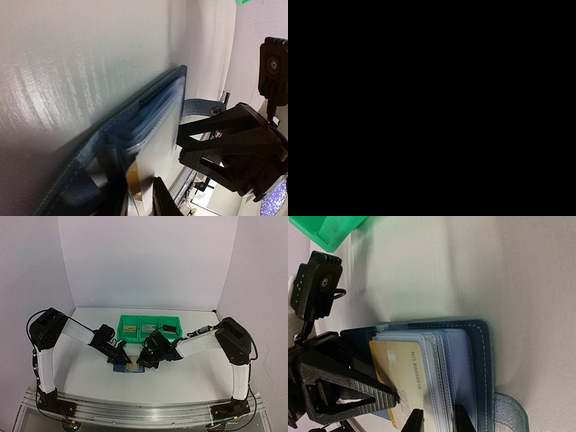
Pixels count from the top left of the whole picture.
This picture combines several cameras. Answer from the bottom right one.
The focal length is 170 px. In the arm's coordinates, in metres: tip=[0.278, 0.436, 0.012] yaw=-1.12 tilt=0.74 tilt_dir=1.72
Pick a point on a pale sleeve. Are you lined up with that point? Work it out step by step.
Pale sleeve: pixel (434, 374)
Spot straight below the gripper: (434, 415)
Error right in the image: about 0.000 m
Error up in the image: about 0.031 m
Image right, in the arm's axes = (cos(yaw), sin(yaw)) = (cos(-1.12), sin(-1.12)) = (0.436, -0.900)
Image up, in the arm's axes = (-sin(yaw), cos(yaw)) = (0.900, 0.436)
Move = error right * image right + error up * image up = 0.000 * (0.436, -0.900) + 0.031 * (0.900, 0.436) = (0.028, 0.014) m
Goal = tip + move = (0.278, 0.436) + (0.028, 0.014) = (0.306, 0.450) m
Length of the move = sqrt(0.028^2 + 0.014^2) = 0.031 m
Lined up (within 0.02 m)? 0.031 >= 0.02, so no
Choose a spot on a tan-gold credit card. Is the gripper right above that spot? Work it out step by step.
Tan-gold credit card: pixel (401, 372)
Spot straight below the gripper: (434, 415)
Error right in the image: about -0.026 m
Error up in the image: about 0.024 m
Image right, in the arm's axes = (cos(yaw), sin(yaw)) = (cos(-1.12), sin(-1.12)) = (0.436, -0.900)
Image up, in the arm's axes = (-sin(yaw), cos(yaw)) = (0.900, 0.436)
Move = error right * image right + error up * image up = -0.026 * (0.436, -0.900) + 0.024 * (0.900, 0.436) = (0.010, 0.034) m
Goal = tip + move = (0.278, 0.436) + (0.010, 0.034) = (0.288, 0.470) m
Length of the move = sqrt(0.010^2 + 0.034^2) = 0.035 m
Lined up (within 0.02 m)? 0.035 >= 0.02, so no
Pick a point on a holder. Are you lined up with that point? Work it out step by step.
Holder: pixel (482, 360)
Spot straight below the gripper: (434, 415)
Error right in the image: about 0.020 m
Error up in the image: about 0.039 m
Image right, in the arm's axes = (cos(yaw), sin(yaw)) = (cos(-1.12), sin(-1.12)) = (0.436, -0.900)
Image up, in the arm's axes = (-sin(yaw), cos(yaw)) = (0.900, 0.436)
Move = error right * image right + error up * image up = 0.020 * (0.436, -0.900) + 0.039 * (0.900, 0.436) = (0.044, -0.001) m
Goal = tip + move = (0.278, 0.436) + (0.044, -0.001) = (0.322, 0.435) m
Length of the move = sqrt(0.044^2 + (-0.001)^2) = 0.044 m
Lined up (within 0.02 m)? 0.044 >= 0.02, so no
